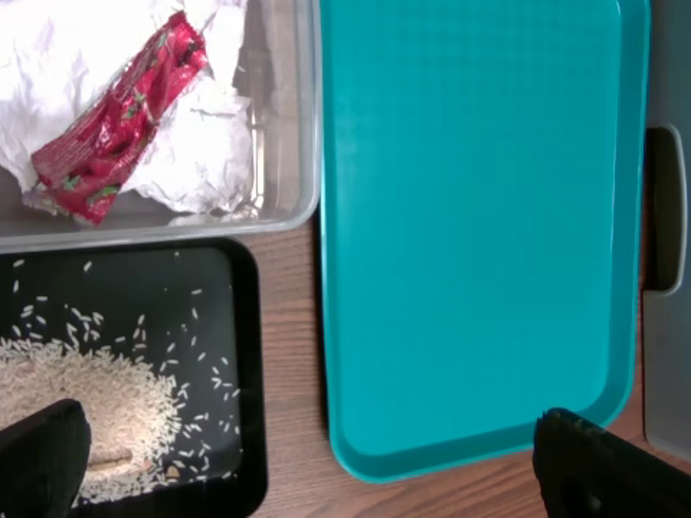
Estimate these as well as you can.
Comparing distances from the fingertips to the red wrapper and to the teal tray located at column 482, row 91, the shorter one belongs to the red wrapper.
